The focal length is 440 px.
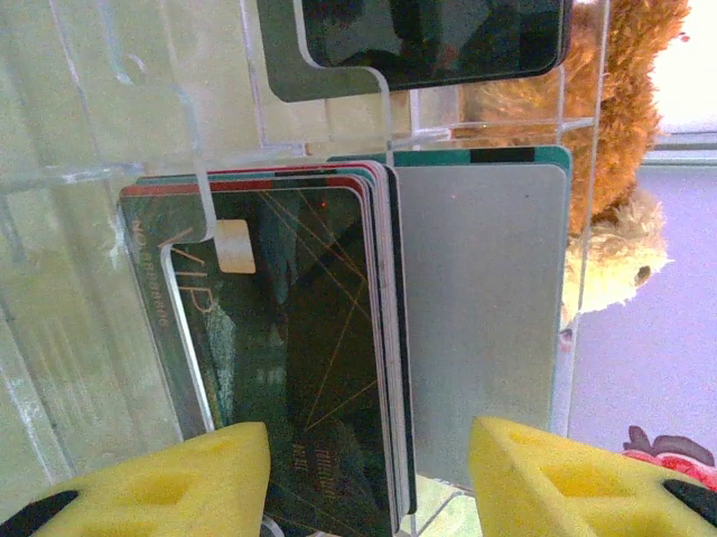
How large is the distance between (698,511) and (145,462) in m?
0.082

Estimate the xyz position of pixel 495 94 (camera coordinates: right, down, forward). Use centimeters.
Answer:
(5.3, -6.9, 17.1)

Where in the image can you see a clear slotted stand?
[90,145]

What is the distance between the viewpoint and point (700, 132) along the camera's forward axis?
0.479 m

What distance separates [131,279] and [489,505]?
10.4 cm

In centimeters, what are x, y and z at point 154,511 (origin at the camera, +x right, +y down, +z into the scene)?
(-2.8, 3.3, 5.9)

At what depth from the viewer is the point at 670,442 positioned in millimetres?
429

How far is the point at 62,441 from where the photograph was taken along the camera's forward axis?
11.3 centimetres

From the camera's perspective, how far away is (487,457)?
8.1 cm

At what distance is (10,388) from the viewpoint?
0.102 m

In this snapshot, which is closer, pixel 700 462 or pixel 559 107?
pixel 559 107

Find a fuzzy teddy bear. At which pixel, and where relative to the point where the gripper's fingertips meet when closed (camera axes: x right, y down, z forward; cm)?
(627, 168), offset (12.3, -8.4, 10.9)

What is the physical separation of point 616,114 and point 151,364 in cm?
20.1

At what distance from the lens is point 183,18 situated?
119mm

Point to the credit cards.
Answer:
[280,358]

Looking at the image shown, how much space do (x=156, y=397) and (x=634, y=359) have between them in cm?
49.8

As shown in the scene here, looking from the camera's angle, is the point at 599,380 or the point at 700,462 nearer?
the point at 700,462

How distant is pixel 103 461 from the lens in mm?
122

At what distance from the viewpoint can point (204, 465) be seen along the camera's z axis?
0.071 metres

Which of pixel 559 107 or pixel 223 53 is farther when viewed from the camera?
pixel 559 107
